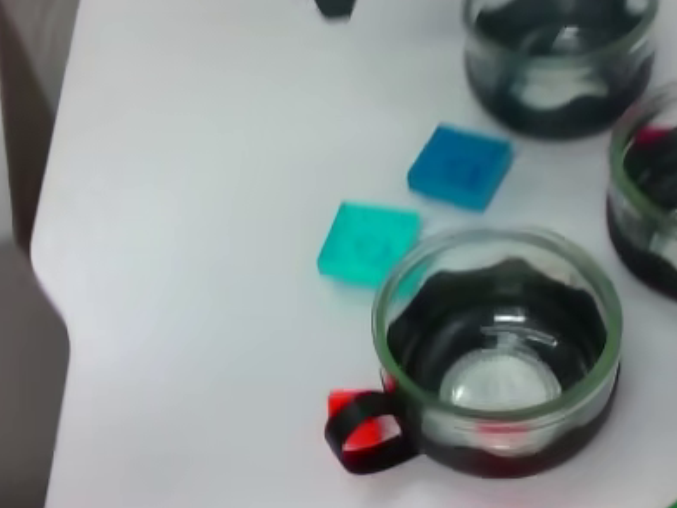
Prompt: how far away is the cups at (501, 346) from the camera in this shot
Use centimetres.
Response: roughly 37 centimetres

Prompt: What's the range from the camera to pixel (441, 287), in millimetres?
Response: roughly 357 millimetres

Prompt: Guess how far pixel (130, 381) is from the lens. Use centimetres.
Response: roughly 38 centimetres

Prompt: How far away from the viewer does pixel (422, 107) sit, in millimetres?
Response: roughly 459 millimetres

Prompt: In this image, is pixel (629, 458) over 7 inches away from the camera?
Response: yes

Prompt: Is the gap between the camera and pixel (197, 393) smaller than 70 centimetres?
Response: yes

